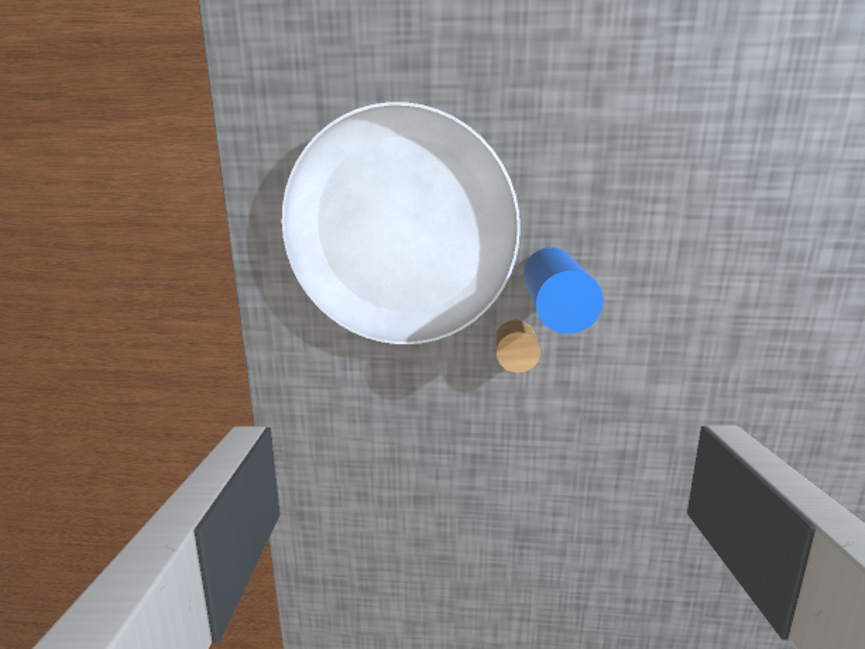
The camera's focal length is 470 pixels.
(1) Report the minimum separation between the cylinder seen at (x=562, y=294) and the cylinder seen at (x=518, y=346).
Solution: 0.02 m
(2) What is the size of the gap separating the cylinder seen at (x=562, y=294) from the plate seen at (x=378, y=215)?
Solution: 0.01 m
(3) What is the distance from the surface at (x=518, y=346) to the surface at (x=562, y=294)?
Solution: 0.07 m
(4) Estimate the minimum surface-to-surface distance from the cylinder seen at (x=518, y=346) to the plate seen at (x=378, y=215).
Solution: 0.02 m
